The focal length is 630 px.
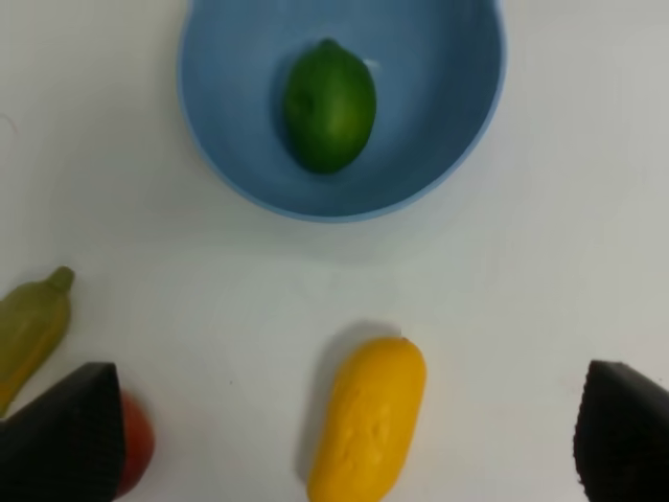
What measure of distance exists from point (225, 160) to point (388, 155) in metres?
0.11

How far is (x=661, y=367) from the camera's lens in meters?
0.40

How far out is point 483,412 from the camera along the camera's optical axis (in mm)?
409

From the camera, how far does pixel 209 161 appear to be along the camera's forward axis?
1.168ft

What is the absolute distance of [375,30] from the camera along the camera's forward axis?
0.42 meters

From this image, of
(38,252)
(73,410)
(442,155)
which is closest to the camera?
(73,410)

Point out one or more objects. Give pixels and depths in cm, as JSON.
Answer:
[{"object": "apple", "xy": [136, 445], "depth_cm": 39.6}, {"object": "mango", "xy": [369, 418], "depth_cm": 37.1}, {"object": "bowl", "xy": [460, 136], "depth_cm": 35.9}]

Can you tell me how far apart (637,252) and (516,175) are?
0.300 ft

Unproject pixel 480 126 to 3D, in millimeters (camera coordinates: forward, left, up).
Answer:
(343, -80, 70)

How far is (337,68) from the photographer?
0.37 metres

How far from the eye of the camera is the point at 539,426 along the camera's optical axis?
0.41 m

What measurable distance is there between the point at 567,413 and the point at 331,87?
0.25 meters

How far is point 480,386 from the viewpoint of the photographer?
1.350ft

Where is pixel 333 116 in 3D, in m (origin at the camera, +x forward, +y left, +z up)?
(0.373, -0.001, 0.082)

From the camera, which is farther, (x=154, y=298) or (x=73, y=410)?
(x=154, y=298)

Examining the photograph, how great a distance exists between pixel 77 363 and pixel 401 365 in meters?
0.23

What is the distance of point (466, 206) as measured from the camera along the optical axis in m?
0.43
